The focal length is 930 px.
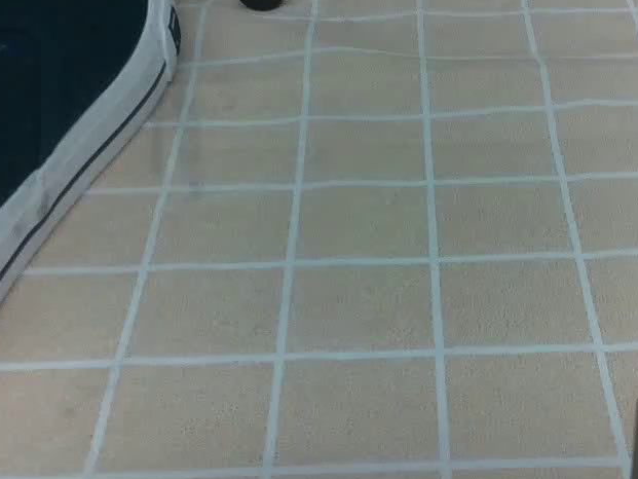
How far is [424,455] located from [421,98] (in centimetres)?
18.4

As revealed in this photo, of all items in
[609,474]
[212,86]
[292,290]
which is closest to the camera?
[609,474]

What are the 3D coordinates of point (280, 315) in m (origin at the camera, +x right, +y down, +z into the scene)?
(-0.013, 0.026, 0.319)

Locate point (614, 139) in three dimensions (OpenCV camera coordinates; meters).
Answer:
(0.120, -0.041, 0.369)

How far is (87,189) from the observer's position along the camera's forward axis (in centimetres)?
37.8

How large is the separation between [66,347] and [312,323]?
0.082 m

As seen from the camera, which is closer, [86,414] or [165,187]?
[86,414]

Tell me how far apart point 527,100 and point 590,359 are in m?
0.145

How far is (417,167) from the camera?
369mm

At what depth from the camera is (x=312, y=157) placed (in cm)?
38.1

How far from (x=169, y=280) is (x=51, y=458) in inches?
3.01

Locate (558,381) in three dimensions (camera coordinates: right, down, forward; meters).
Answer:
(0.074, 0.044, 0.283)

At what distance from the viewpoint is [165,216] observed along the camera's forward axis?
364 mm

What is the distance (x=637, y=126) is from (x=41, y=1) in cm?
24.5

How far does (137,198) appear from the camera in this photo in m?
0.374

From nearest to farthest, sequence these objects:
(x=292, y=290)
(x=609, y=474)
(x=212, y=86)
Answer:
(x=609, y=474)
(x=292, y=290)
(x=212, y=86)

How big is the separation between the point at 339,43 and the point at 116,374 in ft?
0.684

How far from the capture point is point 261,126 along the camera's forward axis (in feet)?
1.316

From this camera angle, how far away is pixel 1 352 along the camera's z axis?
1.055 feet

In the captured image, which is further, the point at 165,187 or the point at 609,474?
the point at 165,187

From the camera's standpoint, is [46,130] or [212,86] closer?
[46,130]

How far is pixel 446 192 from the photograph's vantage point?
0.356 m

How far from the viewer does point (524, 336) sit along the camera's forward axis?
0.298m
